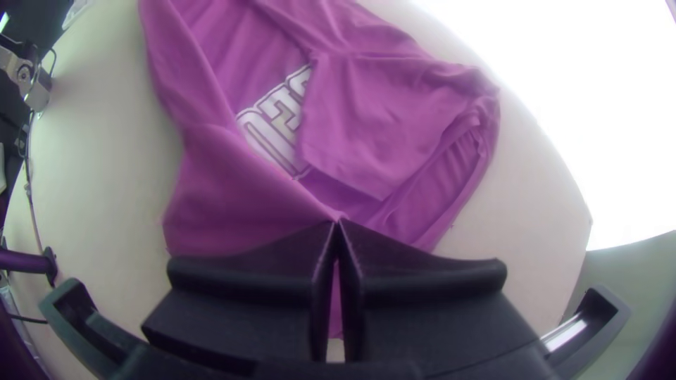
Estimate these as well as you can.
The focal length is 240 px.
Q1. What distance is point [193, 39] from the camera at (cm)?
A1. 20.0

Q2. Is point [348, 12] or is point [244, 82] the farther one from the camera?
A2. point [348, 12]

Q3. how far away is point [158, 119] from the camera in this shot
Use cm.
A3. 21.4

Q4. Give me the range from the camera to point [145, 126]. Use cm.
A4. 20.9

Q5. Tell me if point [508, 150] is beyond 50cm from the camera. Yes or no?
A5. No

